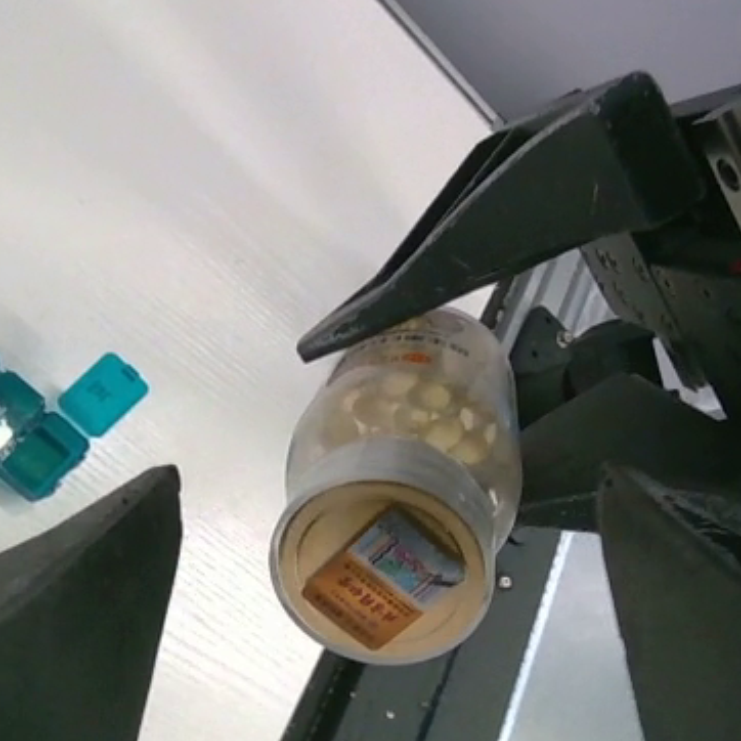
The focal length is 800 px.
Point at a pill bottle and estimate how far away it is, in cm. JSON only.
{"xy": [404, 453], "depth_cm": 14.4}
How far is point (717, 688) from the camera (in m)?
0.09
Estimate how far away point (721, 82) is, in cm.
68.9
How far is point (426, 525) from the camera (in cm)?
14.0
